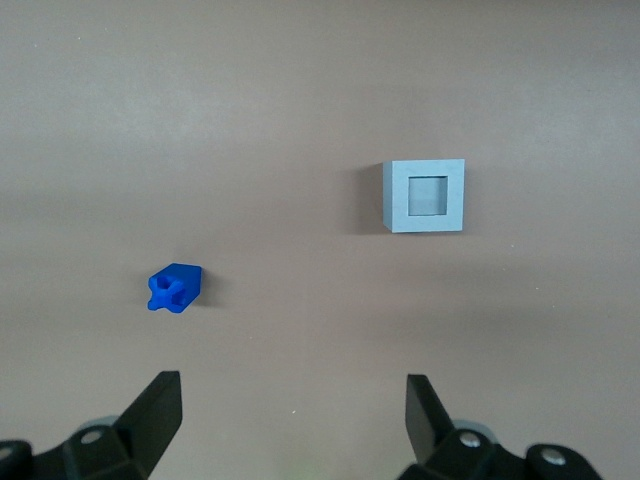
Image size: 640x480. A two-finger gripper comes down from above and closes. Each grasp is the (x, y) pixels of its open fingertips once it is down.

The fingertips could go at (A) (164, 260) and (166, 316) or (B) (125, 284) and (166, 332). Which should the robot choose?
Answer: A

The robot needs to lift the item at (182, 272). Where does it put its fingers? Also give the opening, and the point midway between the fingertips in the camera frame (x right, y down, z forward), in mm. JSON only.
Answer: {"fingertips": [[149, 266], [190, 315]], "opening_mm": 86, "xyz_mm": [-209, 69, 522]}

